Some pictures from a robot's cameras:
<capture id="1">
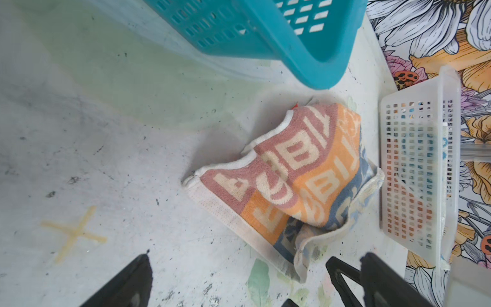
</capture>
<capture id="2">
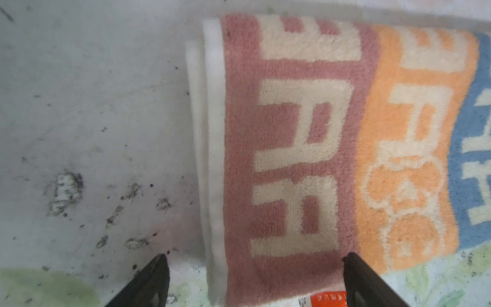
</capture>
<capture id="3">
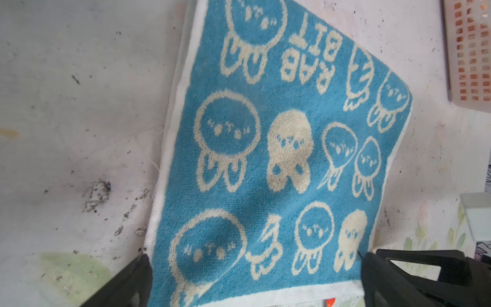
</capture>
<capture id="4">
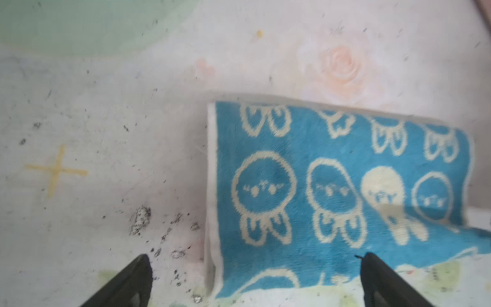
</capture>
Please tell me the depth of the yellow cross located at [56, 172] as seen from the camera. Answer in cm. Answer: 14.5 cm
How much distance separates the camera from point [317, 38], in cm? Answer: 20.1 cm
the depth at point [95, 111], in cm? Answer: 15.3 cm
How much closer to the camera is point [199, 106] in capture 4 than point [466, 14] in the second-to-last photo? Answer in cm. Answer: 9.4 cm
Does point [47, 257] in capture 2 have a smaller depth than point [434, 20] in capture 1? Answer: Yes
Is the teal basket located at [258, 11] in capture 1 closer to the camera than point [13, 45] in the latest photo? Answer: Yes
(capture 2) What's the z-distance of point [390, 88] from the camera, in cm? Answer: 9.0 cm
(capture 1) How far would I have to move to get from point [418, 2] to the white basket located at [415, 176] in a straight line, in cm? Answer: 29.7 cm
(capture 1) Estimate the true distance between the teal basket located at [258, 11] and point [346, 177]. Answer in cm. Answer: 23.0 cm
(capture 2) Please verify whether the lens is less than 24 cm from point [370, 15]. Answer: Yes
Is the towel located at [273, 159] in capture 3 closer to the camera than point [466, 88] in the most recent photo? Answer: Yes
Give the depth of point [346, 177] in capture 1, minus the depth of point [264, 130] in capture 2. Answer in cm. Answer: 17.1 cm
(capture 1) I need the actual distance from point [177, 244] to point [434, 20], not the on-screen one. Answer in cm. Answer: 55.2 cm
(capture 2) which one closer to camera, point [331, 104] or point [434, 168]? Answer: Point [331, 104]
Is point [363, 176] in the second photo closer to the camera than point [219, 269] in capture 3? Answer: Yes
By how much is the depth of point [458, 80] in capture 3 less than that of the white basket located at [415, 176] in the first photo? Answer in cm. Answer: 6.9 cm
